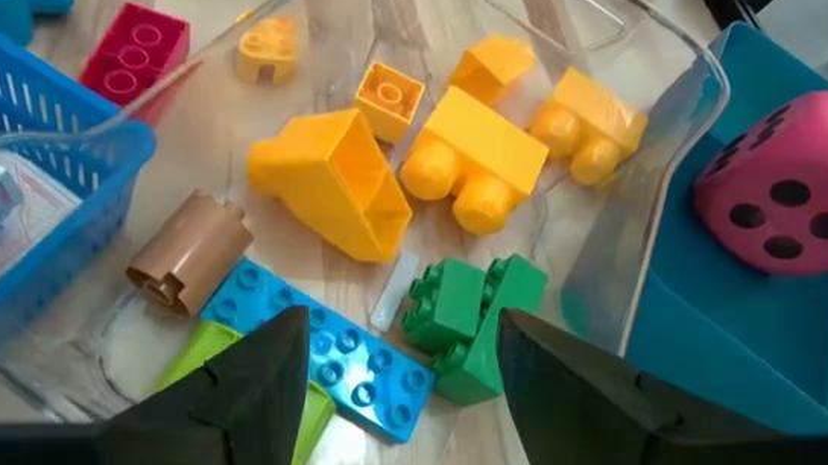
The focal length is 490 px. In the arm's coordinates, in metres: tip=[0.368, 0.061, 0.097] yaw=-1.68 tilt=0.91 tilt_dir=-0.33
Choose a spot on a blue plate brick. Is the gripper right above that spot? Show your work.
Blue plate brick: at (327, 351)
Spot straight below the gripper: (322, 407)
Offset right in the image ~ 0.003 m
Offset up in the image ~ 0.022 m
Image right, in the arm's axes = (cos(yaw), sin(yaw)) = (cos(-1.68), sin(-1.68)) = (-0.109, -0.994)
Image up, in the arm's axes = (-sin(yaw), cos(yaw)) = (0.994, -0.109)
Move = offset right * image right + offset up * image up = 0.003 * (-0.109, -0.994) + 0.022 * (0.994, -0.109) = (0.022, -0.005) m
Goal = tip + move = (0.368, 0.061) + (0.022, -0.005) = (0.390, 0.056) m
Length of the move = sqrt(0.022**2 + (-0.005)**2) = 0.023 m
Lined up (within 0.02 m)? 0.023 >= 0.02, so no
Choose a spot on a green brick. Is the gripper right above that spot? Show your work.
Green brick: at (470, 319)
Spot straight below the gripper: (322, 407)
Offset right in the image ~ 0.057 m
Offset up in the image ~ 0.035 m
Image right, in the arm's axes = (cos(yaw), sin(yaw)) = (cos(-1.68), sin(-1.68)) = (-0.109, -0.994)
Image up, in the arm's axes = (-sin(yaw), cos(yaw)) = (0.994, -0.109)
Move = offset right * image right + offset up * image up = 0.057 * (-0.109, -0.994) + 0.035 * (0.994, -0.109) = (0.029, -0.060) m
Goal = tip + move = (0.368, 0.061) + (0.029, -0.060) = (0.397, 0.001) m
Length of the move = sqrt(0.029**2 + (-0.060)**2) = 0.067 m
Lined up (within 0.02 m)? 0.067 >= 0.02, so no
